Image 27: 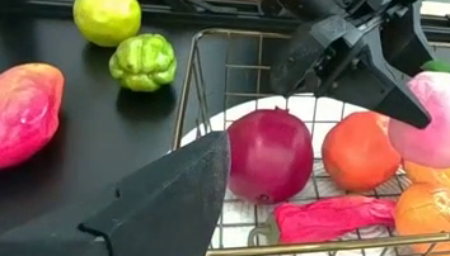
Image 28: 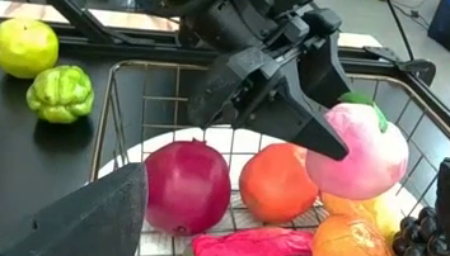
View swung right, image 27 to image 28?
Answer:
Yes.
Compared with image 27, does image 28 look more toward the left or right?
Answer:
Right.
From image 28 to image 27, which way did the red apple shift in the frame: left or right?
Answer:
Right.
